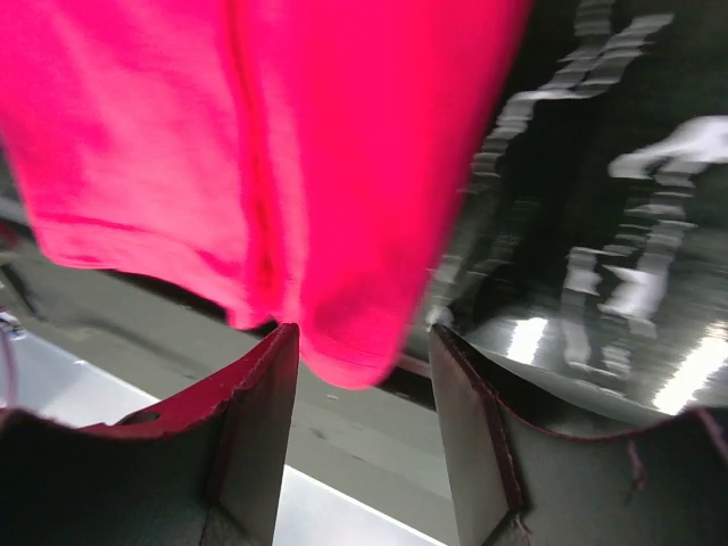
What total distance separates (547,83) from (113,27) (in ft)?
0.38

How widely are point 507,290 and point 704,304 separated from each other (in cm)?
4.5

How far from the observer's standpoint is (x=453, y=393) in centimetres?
11.5

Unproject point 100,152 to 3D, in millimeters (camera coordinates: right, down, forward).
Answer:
(-94, -44, 155)

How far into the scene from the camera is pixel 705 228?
92 millimetres

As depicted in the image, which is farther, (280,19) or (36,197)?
(36,197)

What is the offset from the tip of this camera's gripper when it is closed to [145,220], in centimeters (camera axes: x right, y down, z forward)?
(-8.1, -4.1, 1.6)

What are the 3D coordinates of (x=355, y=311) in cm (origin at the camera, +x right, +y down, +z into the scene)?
(-0.4, 1.0, 13.9)

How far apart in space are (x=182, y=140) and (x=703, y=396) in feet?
0.54

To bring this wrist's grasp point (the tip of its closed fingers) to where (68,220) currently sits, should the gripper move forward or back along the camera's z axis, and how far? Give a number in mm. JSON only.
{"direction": "forward", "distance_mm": 29}

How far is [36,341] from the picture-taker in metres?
0.36

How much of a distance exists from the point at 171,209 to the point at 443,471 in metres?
0.16

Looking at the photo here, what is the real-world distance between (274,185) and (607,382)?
4.40 inches

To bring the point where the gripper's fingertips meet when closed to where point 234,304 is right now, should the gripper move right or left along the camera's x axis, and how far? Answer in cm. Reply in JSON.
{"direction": "left", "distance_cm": 4.5}

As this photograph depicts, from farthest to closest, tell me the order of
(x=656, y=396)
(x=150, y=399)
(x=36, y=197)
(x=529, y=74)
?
(x=150, y=399) > (x=36, y=197) > (x=656, y=396) > (x=529, y=74)

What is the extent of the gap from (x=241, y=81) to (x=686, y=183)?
0.10m

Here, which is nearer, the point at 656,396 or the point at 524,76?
the point at 524,76

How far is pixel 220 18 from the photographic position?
0.339 feet

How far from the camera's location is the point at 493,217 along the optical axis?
0.11 metres

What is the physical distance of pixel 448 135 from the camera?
100mm

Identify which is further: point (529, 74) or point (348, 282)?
point (348, 282)

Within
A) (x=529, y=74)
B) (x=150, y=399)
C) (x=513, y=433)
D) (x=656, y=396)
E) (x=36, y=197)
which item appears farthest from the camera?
(x=150, y=399)

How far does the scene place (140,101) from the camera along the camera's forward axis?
13.2 cm

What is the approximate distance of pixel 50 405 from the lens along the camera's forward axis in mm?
448

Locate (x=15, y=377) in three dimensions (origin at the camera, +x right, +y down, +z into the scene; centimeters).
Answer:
(-36.1, 10.1, 45.0)

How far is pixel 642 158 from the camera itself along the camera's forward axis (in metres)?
0.09

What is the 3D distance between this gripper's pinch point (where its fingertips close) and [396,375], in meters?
0.04
